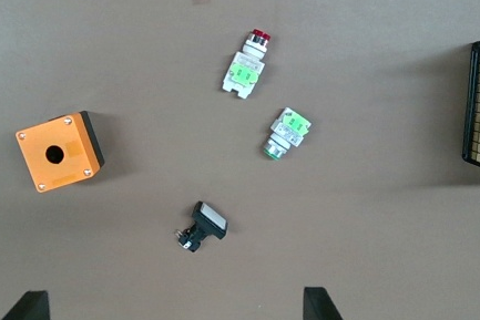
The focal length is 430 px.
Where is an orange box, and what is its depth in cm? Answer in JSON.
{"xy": [61, 151], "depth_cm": 51.4}
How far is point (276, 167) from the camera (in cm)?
57.2
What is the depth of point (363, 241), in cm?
59.2
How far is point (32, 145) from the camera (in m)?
0.497
